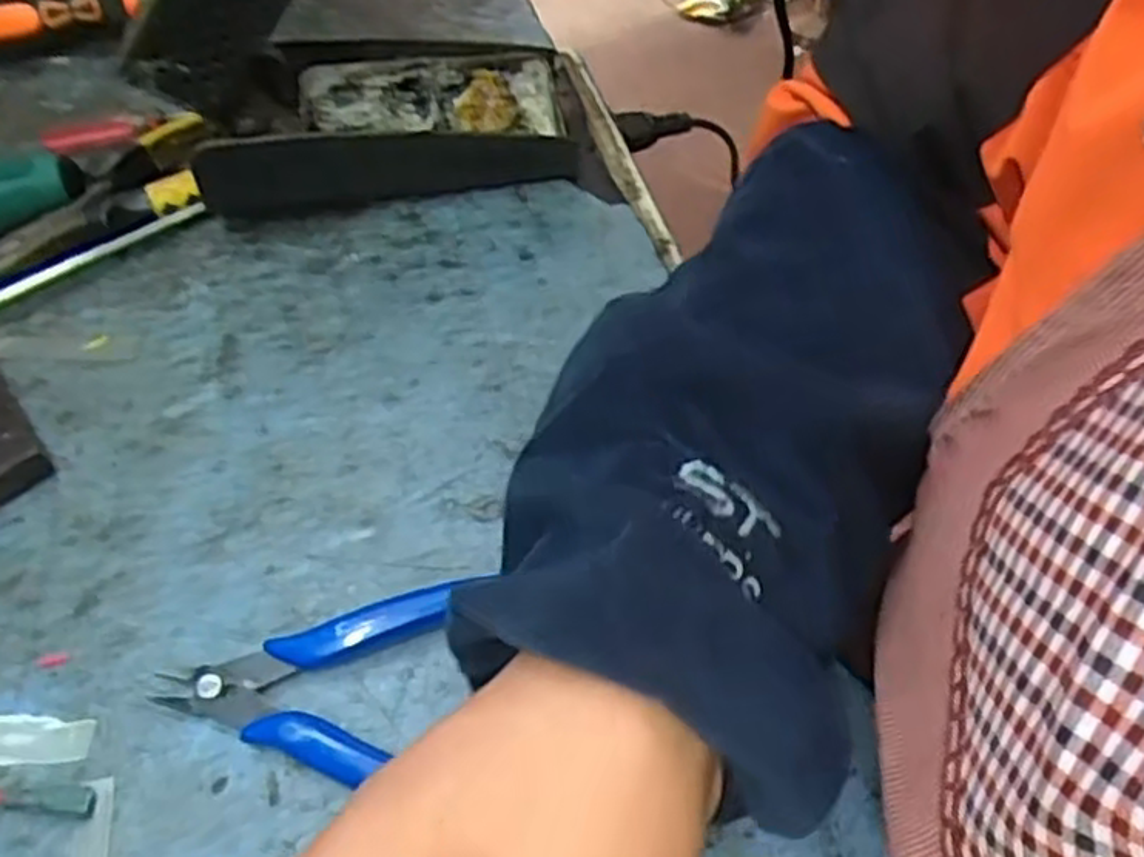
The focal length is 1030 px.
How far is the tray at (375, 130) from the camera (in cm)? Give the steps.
Edge pixels: (191, 159), (564, 120)
Actual size ≈ 16.4 cm
Size in the image = √((564 − 191)² + (159 − 120)²) = 375 px
Distance = focal length × actual size ÷ size in the image = 1030 × 16.4 ÷ 375 = 45.0 cm
